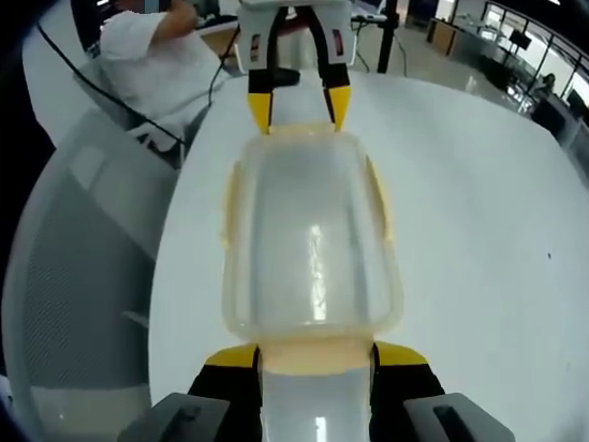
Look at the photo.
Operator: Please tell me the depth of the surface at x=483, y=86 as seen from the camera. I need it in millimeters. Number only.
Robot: 2075
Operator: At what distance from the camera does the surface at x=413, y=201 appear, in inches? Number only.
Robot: 10.1
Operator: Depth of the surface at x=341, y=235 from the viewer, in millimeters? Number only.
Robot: 186
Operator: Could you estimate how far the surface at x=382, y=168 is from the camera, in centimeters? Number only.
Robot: 28.5
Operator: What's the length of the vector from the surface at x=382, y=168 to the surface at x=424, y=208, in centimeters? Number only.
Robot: 7.8
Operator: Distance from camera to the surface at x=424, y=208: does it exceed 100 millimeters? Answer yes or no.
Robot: yes
